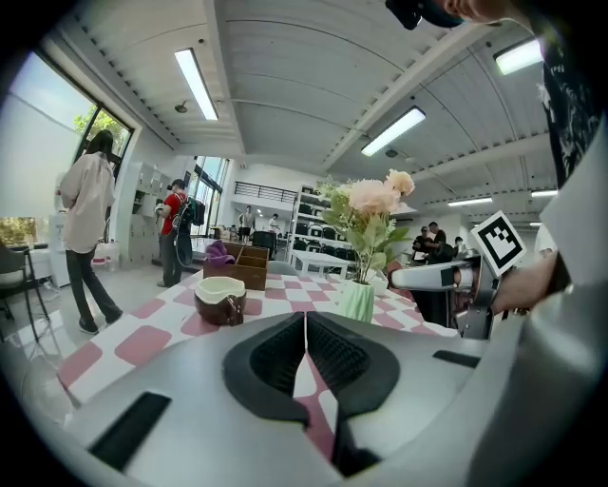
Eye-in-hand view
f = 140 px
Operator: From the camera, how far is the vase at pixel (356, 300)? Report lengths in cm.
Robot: The camera is 18.3 centimeters from the vase at pixel (356, 300).
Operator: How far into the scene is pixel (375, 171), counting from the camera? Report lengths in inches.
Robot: 124.4 inches, roughly.
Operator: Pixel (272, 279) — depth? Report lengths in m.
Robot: It's about 0.544 meters away.
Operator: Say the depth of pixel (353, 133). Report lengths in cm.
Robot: I'd say 189.6 centimeters.
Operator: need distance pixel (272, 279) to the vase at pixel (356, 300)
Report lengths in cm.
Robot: Close to 41.5 centimeters.
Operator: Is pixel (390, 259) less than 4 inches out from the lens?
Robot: no
